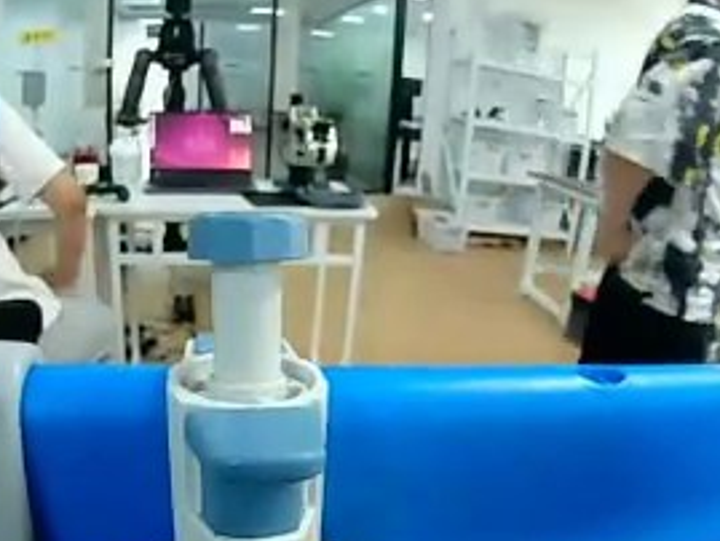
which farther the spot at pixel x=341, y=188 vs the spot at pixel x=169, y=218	spot at pixel x=341, y=188
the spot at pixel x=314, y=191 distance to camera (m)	1.79
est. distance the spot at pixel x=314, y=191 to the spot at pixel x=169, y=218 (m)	0.49
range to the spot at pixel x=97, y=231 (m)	1.52
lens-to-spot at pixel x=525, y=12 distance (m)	4.28
